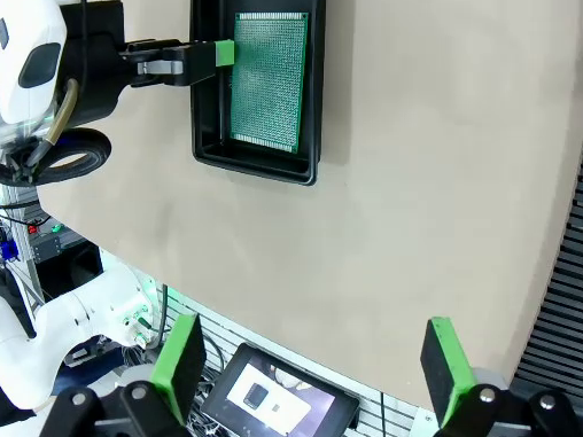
Question: Depth-wise, which is further back, the spot at (196, 108) or the spot at (54, 303)? Tell me briefly.
Answer: That would be the spot at (54, 303).

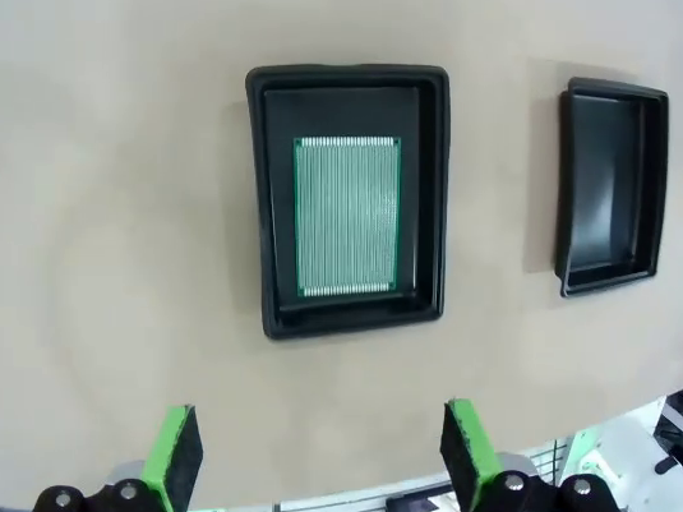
Question: Depth-wise, which is further back, the spot at (598, 167) or the spot at (206, 134)? Tell me briefly.
Answer: That would be the spot at (598, 167).

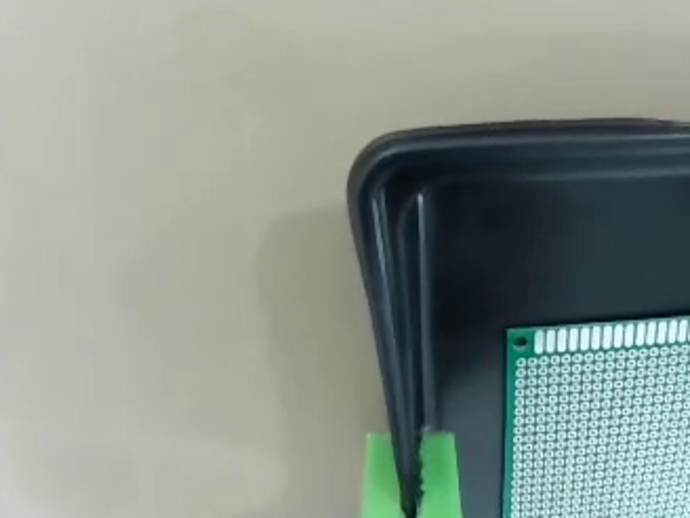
Question: Depth-wise, which is further back, the spot at (7, 41) or the spot at (163, 483)? Tell me briefly.
Answer: That would be the spot at (163, 483).

